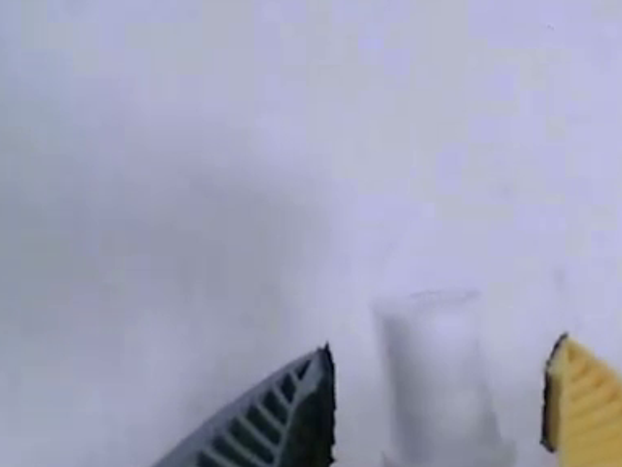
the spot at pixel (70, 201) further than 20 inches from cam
Nope.

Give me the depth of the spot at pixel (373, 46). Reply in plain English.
Roughly 7.4 inches from the viewpoint.

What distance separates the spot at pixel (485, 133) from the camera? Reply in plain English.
Approximately 7.4 inches.

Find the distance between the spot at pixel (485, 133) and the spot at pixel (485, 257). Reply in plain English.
That's roughly 1.3 inches.

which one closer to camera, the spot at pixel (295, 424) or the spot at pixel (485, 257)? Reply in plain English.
Going with the spot at pixel (295, 424).

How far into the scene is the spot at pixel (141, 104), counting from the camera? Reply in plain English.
Somewhere near 7.2 inches.

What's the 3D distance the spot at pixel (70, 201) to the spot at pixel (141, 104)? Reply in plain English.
My estimate is 1.1 inches.

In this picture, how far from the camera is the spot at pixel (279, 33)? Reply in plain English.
The spot at pixel (279, 33) sits about 7.4 inches away.

